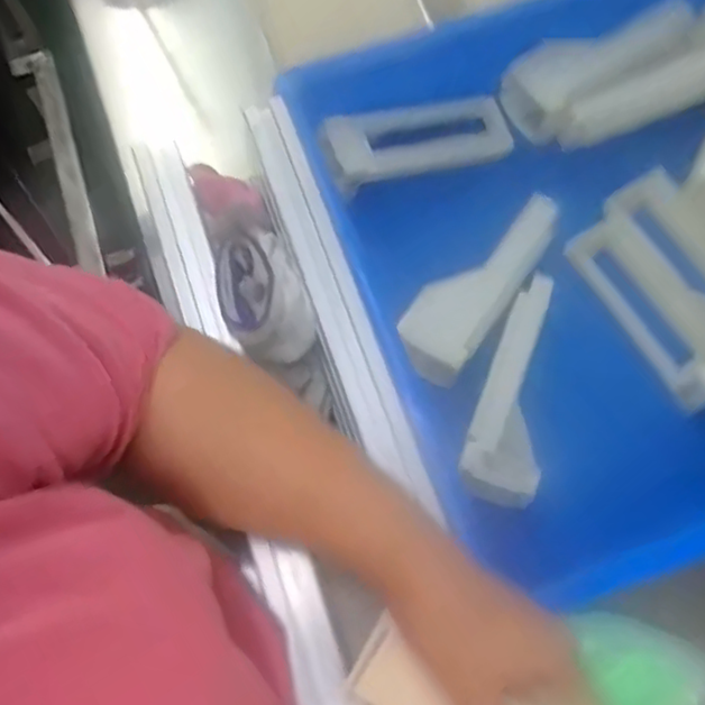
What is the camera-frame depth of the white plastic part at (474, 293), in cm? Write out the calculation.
Opposite edges: (543, 195), (416, 371)
Real size across the line of sight ≈ 15.8 cm
Size in pixels = √((543 - 416)² + (371 - 195)²) = 217 px
Focal length ≈ 750 px
Distance from the camera = focal length × real size / size in pixels = 750 × 15.8 / 217 = 54.6 cm
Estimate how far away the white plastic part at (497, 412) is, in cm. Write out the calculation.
Opposite edges: (535, 272), (521, 507)
Real size across the line of sight ≈ 16.6 cm
Size in pixels = √((535 - 521)² + (507 - 272)²) = 235 px
Distance from the camera = focal length × real size / size in pixels = 750 × 16.6 / 235 = 53.0 cm
